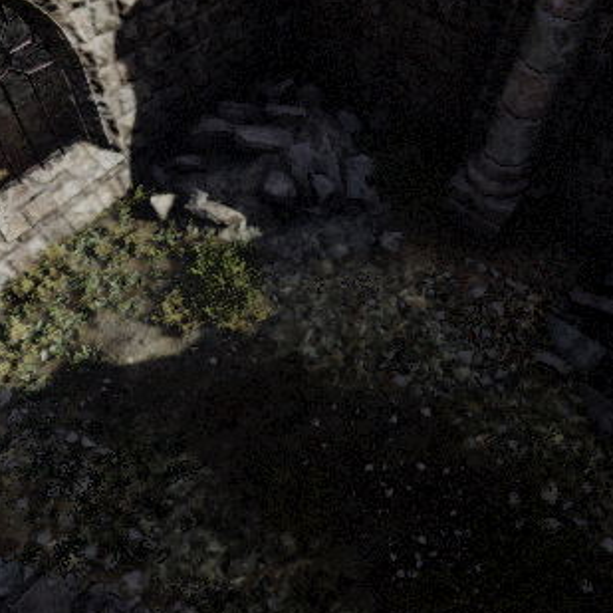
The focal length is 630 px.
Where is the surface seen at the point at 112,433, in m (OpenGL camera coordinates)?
(-2.43, -1.61, -8.13)

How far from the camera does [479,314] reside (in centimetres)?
894

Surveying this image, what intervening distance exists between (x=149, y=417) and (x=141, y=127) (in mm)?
4278

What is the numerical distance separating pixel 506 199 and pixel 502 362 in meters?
2.31

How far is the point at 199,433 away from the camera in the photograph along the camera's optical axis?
8.16 m

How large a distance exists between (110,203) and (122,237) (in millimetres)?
631

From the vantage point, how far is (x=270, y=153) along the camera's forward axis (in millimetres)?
9792

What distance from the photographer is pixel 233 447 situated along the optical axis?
8059mm

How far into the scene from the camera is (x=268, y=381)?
849cm

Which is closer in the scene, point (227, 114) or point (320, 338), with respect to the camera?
point (320, 338)

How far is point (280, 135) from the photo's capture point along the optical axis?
32.2 ft

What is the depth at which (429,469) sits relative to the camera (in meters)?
7.87

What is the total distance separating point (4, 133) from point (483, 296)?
26.5 feet

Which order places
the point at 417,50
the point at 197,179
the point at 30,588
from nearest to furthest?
the point at 30,588 < the point at 417,50 < the point at 197,179

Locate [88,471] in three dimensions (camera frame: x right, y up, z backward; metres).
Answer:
(-2.67, -2.04, -7.95)

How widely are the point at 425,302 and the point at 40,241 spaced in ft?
18.1

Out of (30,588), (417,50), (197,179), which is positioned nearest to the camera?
(30,588)

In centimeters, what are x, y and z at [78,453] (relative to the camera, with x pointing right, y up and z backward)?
(-283, -184, -807)

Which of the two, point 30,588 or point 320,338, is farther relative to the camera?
point 320,338

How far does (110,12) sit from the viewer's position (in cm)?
802

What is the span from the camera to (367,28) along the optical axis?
9444 mm

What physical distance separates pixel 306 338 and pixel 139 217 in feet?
10.7

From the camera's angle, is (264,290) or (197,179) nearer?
(264,290)
